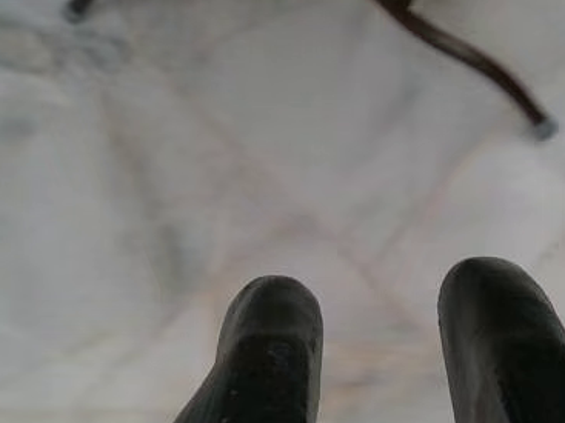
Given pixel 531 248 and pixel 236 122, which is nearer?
pixel 531 248

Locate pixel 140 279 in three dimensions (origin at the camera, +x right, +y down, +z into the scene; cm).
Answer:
(-15.8, 7.8, 71.8)

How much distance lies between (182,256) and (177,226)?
0.129 feet

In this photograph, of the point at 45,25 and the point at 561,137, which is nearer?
the point at 561,137

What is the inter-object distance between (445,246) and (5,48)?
24.79 inches

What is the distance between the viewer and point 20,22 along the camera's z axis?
34.98 inches

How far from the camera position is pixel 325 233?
719mm

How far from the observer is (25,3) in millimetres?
898

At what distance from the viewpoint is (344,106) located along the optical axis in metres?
0.80

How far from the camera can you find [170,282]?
70.9 cm

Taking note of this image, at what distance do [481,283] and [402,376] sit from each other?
0.58m

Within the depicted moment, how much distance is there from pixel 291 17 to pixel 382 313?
1.391ft

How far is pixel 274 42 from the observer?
2.775ft

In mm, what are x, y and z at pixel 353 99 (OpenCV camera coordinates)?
(91, -141, 801)

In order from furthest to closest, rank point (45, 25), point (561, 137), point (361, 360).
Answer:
point (45, 25) → point (561, 137) → point (361, 360)

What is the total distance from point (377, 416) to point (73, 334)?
343 mm

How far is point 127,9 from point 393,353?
1.891ft

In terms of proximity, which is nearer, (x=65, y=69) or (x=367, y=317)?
(x=367, y=317)

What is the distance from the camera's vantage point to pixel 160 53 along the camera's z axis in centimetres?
85.3

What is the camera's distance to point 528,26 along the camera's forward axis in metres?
0.81

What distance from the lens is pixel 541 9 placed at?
821mm

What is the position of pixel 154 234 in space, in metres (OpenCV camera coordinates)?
(-0.147, 0.029, 0.744)

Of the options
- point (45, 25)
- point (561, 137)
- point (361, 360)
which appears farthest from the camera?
point (45, 25)
